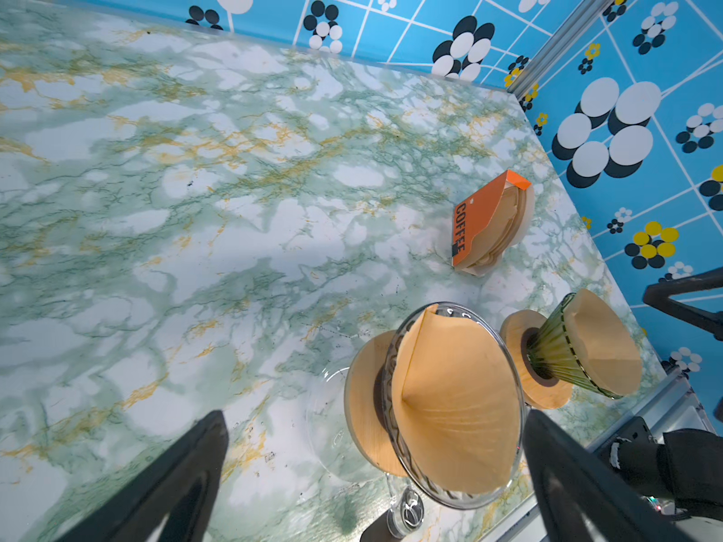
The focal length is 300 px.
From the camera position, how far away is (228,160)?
39.4cm

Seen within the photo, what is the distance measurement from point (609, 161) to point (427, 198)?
0.50 meters

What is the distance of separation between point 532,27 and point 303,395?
0.86m

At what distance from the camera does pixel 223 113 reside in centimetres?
41.4

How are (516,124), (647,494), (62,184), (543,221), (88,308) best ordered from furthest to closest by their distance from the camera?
1. (516,124)
2. (543,221)
3. (647,494)
4. (62,184)
5. (88,308)

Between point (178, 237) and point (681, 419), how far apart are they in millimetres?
877

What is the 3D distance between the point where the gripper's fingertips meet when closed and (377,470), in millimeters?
287

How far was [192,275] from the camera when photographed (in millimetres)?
334

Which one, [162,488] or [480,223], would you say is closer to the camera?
[162,488]

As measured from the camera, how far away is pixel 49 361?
0.889ft

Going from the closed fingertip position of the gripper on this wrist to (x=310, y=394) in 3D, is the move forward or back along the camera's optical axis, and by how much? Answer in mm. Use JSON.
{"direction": "forward", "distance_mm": 242}

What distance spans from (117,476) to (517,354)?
375 millimetres

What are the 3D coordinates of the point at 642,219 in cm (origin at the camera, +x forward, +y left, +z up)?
(63.1, -61.3, 10.4)

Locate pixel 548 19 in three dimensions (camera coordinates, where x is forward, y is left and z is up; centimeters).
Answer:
(65.1, -43.4, 54.7)

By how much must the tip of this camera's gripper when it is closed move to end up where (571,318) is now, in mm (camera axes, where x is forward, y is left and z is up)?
(176, -189, 4)

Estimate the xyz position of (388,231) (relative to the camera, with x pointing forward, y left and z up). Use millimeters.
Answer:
(455, -43, 59)

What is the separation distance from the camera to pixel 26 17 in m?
0.35

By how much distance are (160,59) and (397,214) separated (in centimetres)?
38.4

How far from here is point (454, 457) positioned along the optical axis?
198 millimetres

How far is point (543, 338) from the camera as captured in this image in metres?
0.31

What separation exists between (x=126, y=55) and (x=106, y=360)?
358mm

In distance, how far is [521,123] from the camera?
73.4 centimetres

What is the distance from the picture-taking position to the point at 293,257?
38.4 centimetres

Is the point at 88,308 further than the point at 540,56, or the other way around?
the point at 540,56

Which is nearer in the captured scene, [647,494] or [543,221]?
[647,494]

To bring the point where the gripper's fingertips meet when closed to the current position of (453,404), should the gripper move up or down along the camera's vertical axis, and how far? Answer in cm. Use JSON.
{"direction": "down", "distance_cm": 4.8}

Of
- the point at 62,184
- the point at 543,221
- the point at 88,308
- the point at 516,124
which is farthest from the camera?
the point at 516,124
